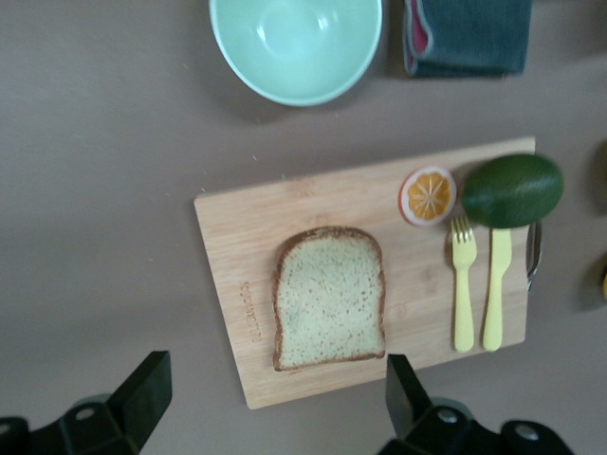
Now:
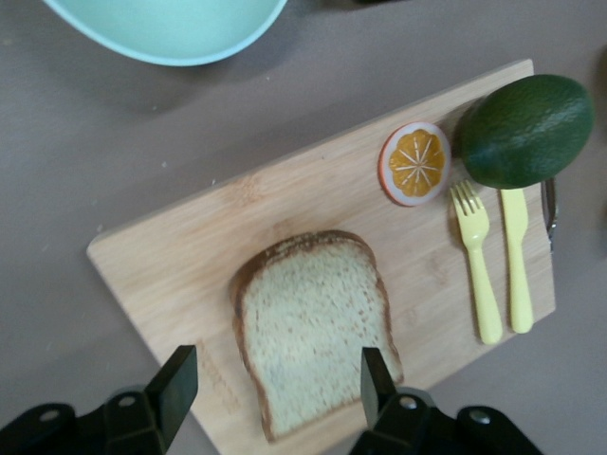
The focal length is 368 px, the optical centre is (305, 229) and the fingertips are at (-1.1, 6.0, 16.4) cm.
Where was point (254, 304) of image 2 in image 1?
[291, 265]
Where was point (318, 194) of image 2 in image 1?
[352, 201]
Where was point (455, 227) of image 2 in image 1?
[449, 251]
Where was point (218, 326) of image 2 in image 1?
[262, 276]
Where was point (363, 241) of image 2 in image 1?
[377, 242]
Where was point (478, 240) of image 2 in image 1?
[465, 264]
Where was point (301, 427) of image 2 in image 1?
[300, 365]
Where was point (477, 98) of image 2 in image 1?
[485, 158]
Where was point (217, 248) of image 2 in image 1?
[275, 221]
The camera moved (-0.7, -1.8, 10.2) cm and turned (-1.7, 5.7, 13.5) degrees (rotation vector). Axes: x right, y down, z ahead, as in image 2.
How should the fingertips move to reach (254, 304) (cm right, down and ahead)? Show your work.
Same point in image 1: (291, 265)
Lens distortion: small
Corrected for the turn = (291, 265) rotated by (1.7, -5.7, -13.5) degrees = (262, 261)
Shift in y = 261 - 304 = -43 px
Pixels from centre = 261 - 229 = 32 px
Depth = (focal length · move down - pixels from centre · move ahead) / shift = (368 · (-1.8) - 32 · 10.2) / (-43) = (-662.4 - 326.4) / (-43) = -988.8 / (-43) = 23.0 cm
Right of the camera = (x - centre x) · depth / focal length = (254 - 305) · 23.0 / 368 = -3.2 cm
Down from the camera = (y - centre y) · depth / focal length = (304 - 229) · 23.0 / 368 = 4.7 cm
From the fingertips = (right, down, depth) - fingertips = (-3.2, 4.7, 23.0) - (-1.1, 6.0, 16.4) = (-2.1, -1.3, 6.6) cm
If I closed now, would that point be between the fingertips? no
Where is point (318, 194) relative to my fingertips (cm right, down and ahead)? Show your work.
Same point in image 1: (352, 201)
Lens distortion: small, but there's too little parallax to triangulate reliably
Estimated depth ≈ 24.4 cm
Right of the camera = (x - centre x) · depth / focal length = (318 - 305) · 24.4 / 368 = 0.9 cm
Down from the camera = (y - centre y) · depth / focal length = (194 - 229) · 24.4 / 368 = -2.3 cm
From the fingertips = (right, down, depth) - fingertips = (0.9, -2.3, 24.4) - (-1.1, 6.0, 16.4) = (2.0, -8.3, 8.0) cm
If I closed now, would that point be between the fingertips? no
